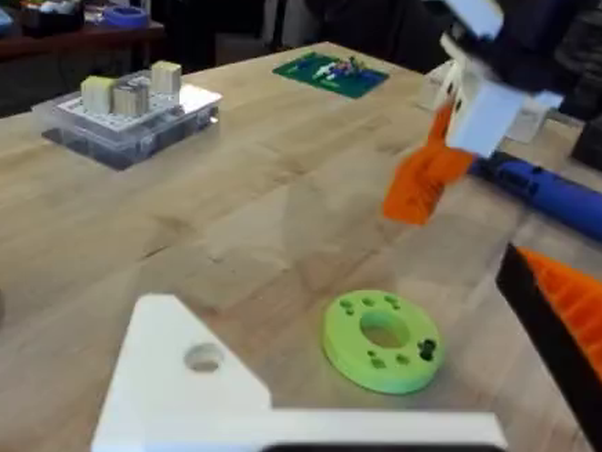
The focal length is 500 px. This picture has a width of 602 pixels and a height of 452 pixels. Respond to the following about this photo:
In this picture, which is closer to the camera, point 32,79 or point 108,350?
point 108,350

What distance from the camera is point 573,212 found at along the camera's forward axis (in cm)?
56.9

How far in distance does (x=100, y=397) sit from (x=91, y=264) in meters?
0.13

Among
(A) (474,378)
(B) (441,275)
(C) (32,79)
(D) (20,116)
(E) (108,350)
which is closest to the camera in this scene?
(E) (108,350)

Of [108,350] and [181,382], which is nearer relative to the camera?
[181,382]

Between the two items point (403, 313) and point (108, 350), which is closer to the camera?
point (108, 350)

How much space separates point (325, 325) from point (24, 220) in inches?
11.28

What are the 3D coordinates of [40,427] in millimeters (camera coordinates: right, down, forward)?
(-154, 119, 286)

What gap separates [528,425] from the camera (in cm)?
34.9

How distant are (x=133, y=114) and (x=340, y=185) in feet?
0.81

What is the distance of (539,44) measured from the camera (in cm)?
34.8

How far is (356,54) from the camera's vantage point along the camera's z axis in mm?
1042

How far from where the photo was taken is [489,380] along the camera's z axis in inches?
14.84

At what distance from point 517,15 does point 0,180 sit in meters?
0.47

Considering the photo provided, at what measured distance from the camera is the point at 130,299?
15.08 inches

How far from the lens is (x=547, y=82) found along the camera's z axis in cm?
34.5

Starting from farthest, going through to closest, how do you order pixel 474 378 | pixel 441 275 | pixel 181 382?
pixel 441 275 → pixel 474 378 → pixel 181 382

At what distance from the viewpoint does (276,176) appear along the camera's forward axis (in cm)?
57.9

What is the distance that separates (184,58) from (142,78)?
1.96 meters

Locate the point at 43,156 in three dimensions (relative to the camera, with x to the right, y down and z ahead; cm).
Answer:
(-28.1, -7.5, 53.4)

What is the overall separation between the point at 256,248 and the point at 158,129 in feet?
0.68

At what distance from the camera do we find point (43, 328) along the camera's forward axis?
1.135 feet

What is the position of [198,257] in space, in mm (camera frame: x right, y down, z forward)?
(-91, 28, 438)
